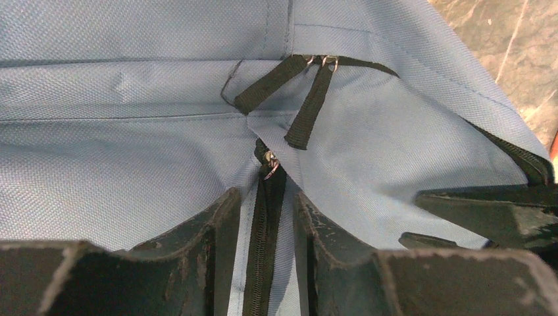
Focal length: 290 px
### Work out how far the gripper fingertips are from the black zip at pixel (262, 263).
Approx. 1.4 inches.

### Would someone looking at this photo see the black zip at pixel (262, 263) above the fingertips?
No.

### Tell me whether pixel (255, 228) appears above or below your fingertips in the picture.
Below.

